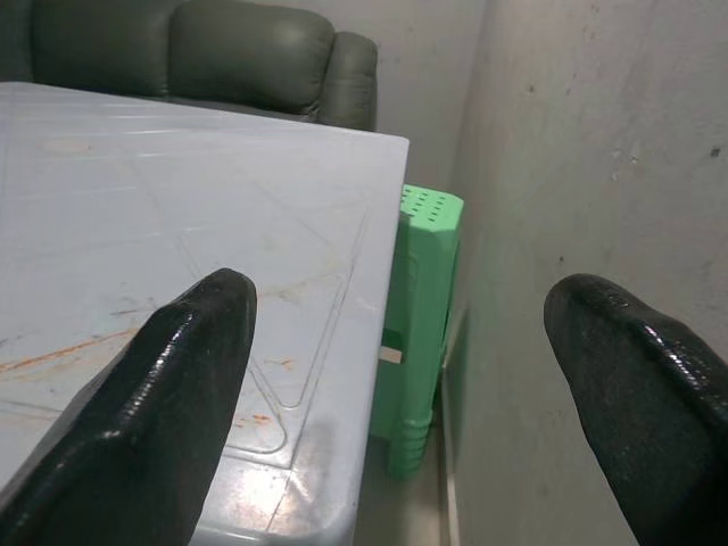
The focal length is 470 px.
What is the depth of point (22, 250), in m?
0.305
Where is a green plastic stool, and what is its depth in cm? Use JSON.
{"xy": [418, 320], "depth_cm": 94.2}
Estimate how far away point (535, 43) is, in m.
0.900
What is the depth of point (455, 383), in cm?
110.1
